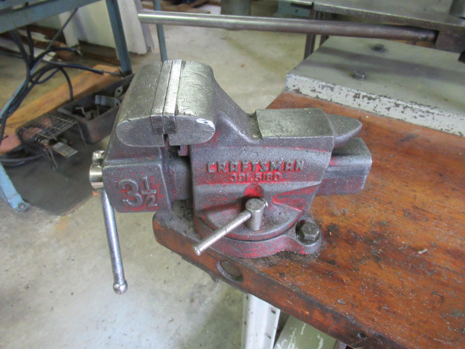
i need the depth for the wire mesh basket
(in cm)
about 138 cm

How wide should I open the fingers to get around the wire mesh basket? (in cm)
about 21 cm

